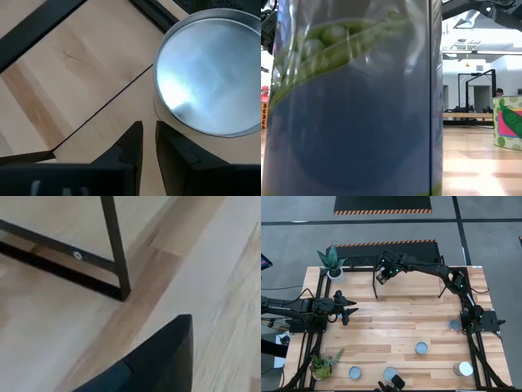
Operator: Quick one: depth of point <260, 373> in cm? Answer in JSON.
Robot: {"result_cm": 25.6}
Operator: 50 centimeters — is point <29, 224> closer than that to the camera? Answer in JSON.
Robot: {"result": true}
Operator: How distant is point <111, 214> from point <29, 224> in cm? Answer in JSON.
Robot: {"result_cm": 9.6}
Operator: I want to know how far point <27, 307> is from the camera. Use cm. Answer in JSON.
Robot: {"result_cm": 31.7}
